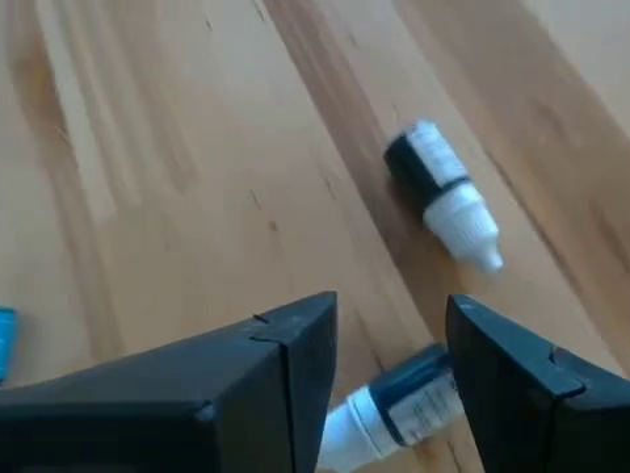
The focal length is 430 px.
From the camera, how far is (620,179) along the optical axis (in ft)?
0.418

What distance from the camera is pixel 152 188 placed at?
157mm

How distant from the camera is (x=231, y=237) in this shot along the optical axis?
0.146 metres

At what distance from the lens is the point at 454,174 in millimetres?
120

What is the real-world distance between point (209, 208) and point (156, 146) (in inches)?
1.32

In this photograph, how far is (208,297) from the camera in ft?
0.463

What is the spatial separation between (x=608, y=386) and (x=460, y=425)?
67 millimetres

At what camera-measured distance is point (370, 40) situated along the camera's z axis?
6.28 inches

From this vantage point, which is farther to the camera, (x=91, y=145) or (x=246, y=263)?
(x=91, y=145)

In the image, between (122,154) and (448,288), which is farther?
(122,154)

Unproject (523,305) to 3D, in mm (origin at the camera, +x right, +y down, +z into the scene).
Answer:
(63, 21, 122)

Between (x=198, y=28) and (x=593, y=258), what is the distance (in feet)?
0.552

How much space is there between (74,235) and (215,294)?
0.058 metres

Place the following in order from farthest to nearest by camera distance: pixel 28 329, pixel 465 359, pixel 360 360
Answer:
pixel 28 329 → pixel 360 360 → pixel 465 359

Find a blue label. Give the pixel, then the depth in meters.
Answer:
(404, 397), 0.109 meters

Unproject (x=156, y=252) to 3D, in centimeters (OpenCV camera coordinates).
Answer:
(-5.3, 0.6, 14.9)

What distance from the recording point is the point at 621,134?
0.432 ft

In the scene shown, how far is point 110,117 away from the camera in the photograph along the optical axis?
0.556ft
